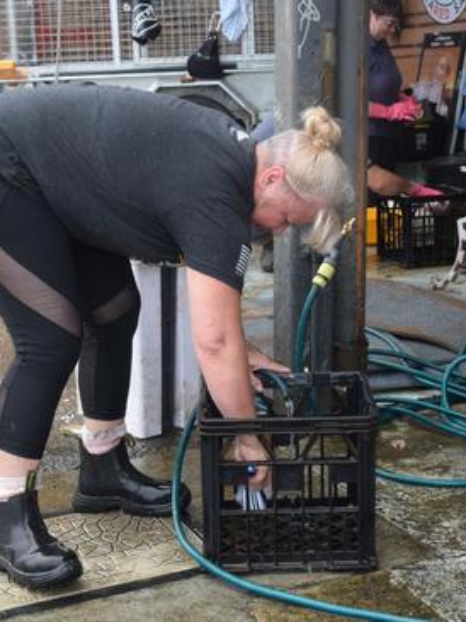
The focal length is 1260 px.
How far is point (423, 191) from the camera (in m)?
8.098
